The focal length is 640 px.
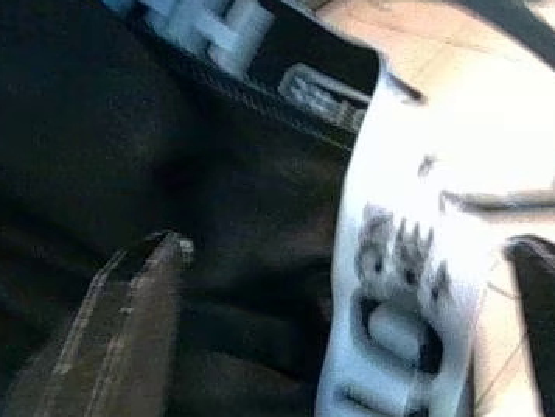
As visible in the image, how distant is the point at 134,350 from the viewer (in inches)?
3.15

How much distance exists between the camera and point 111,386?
0.074 meters

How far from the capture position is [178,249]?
0.105m

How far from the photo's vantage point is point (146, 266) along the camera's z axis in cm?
9.5

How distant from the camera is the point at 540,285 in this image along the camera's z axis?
9.8 cm

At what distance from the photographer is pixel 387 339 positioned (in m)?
0.123

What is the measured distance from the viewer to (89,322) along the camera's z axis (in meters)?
0.083

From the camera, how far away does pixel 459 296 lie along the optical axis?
4.58 inches

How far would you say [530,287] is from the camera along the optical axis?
10.1cm
